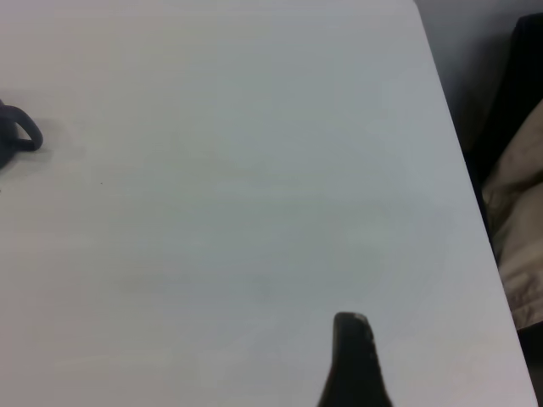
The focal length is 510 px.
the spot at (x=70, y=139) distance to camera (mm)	588
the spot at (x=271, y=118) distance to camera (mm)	617
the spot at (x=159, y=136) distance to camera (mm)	595
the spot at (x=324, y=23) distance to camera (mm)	710
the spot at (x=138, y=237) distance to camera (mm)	525
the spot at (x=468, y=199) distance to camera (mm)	562
